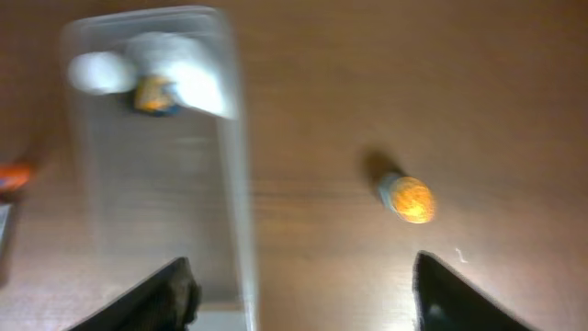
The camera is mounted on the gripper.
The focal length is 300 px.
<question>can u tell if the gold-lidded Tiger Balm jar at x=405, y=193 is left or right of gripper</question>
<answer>For the gold-lidded Tiger Balm jar at x=405, y=193, it's right.</answer>
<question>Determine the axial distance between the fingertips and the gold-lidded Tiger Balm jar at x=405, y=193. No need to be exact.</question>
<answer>Looks like 20 cm.</answer>
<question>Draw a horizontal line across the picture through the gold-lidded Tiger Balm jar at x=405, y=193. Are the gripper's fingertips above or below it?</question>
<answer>The gripper's fingertips appear below the gold-lidded Tiger Balm jar at x=405, y=193 in the picture.</answer>
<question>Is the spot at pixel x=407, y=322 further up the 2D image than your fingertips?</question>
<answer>No.</answer>
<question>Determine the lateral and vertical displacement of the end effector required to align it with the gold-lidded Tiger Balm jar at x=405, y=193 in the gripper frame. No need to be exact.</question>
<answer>To line the gripper up with the gold-lidded Tiger Balm jar at x=405, y=193 in its own frame, it should move 12 cm right and 8 cm down.</answer>
